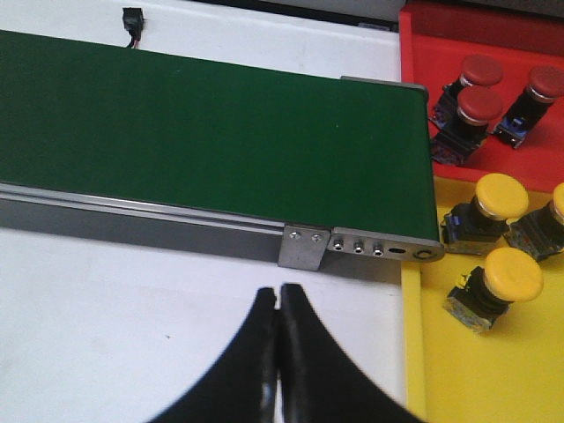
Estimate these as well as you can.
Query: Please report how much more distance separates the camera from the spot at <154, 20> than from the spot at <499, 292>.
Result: 22.5cm
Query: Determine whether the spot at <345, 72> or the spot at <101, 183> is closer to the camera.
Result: The spot at <101, 183>
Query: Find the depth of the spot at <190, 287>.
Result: 34.1cm
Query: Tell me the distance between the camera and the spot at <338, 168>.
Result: 32.7cm
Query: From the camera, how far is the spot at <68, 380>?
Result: 30.1cm
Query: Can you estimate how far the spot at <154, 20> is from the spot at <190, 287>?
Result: 33.1cm
